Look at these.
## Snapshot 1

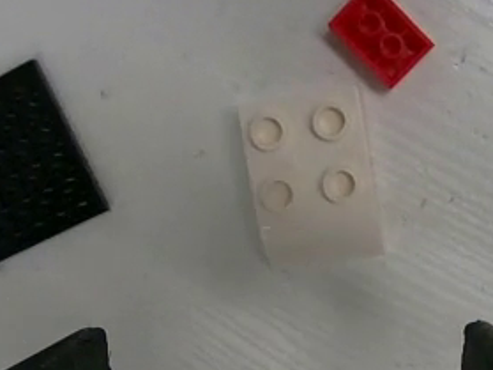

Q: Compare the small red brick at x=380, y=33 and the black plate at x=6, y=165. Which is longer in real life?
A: black plate
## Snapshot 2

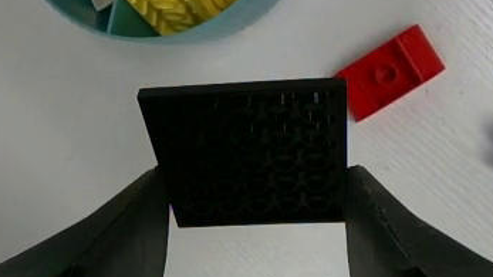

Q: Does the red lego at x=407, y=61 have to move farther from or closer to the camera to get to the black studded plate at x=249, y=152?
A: closer
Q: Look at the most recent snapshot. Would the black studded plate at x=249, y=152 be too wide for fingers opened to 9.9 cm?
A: No
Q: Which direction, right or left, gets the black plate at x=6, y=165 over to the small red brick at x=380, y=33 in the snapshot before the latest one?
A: right
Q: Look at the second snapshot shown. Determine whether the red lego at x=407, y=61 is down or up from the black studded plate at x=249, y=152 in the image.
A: up
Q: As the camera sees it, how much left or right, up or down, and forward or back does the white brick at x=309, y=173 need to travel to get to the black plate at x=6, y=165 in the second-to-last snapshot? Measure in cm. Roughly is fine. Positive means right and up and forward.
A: -9, +1, +2
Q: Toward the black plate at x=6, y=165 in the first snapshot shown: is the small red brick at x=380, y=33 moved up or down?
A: down
